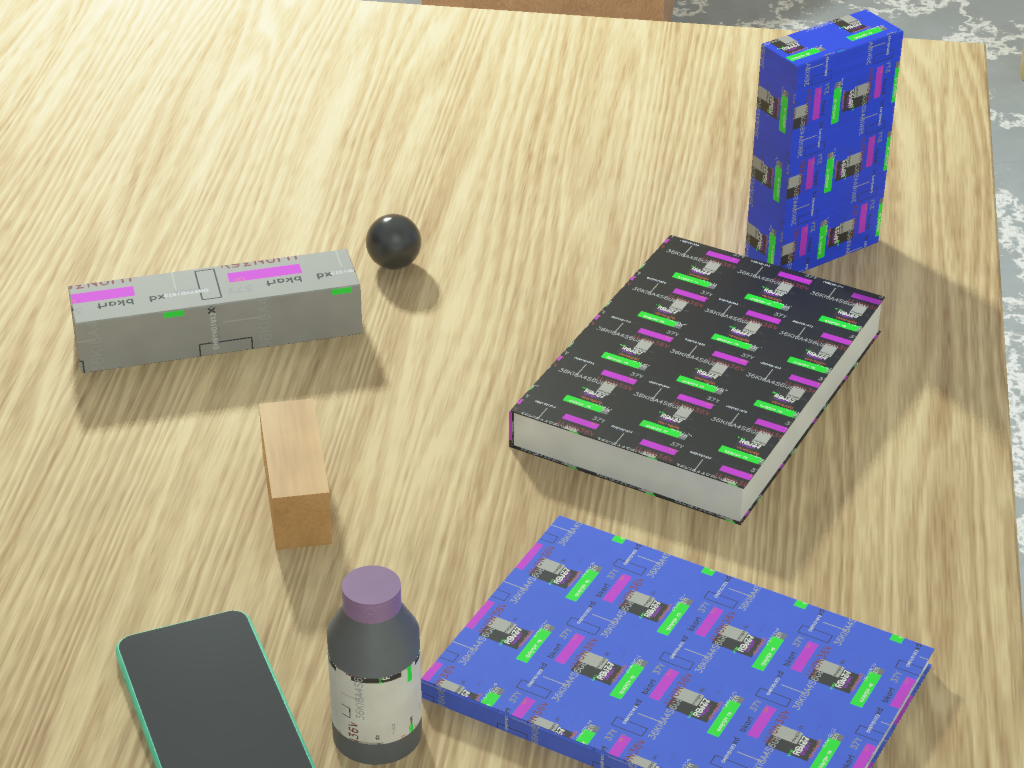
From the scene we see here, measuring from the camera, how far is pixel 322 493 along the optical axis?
1.305m

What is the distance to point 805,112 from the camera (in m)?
1.484

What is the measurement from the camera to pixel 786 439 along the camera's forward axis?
4.542 ft

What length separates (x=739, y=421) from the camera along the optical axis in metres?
1.380

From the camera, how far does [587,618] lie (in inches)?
49.52

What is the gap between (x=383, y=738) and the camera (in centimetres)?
117.3

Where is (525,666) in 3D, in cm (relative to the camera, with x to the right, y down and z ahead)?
(0.7, 15.4, 122.6)

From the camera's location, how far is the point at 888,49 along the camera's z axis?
4.918 feet

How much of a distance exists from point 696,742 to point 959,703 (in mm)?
153

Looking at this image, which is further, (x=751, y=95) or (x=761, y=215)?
(x=751, y=95)

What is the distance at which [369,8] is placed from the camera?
6.189 ft

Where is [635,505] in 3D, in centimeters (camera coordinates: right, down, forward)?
(7.4, 7.3, 135.9)

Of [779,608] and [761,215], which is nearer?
[779,608]

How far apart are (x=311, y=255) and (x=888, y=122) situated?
0.403 meters

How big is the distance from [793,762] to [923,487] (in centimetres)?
26.6

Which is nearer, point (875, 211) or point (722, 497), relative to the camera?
point (722, 497)

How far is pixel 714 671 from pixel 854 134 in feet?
1.502
